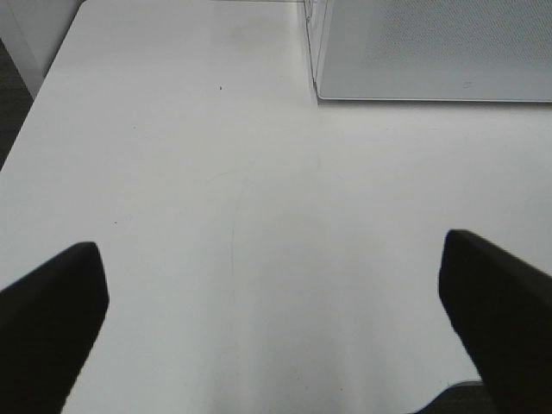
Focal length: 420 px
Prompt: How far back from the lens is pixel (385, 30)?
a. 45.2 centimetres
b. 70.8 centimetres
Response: a

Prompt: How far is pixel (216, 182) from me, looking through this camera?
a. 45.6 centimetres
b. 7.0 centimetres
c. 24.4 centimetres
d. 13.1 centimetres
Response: a

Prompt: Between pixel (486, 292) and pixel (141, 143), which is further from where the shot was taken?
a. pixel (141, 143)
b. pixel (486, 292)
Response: a

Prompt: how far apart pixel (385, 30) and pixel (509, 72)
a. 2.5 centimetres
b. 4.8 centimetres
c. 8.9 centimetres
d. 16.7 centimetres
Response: d

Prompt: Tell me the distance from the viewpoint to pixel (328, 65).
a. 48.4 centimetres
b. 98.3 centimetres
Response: a

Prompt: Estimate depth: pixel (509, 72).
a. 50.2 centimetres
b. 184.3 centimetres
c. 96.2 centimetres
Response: a

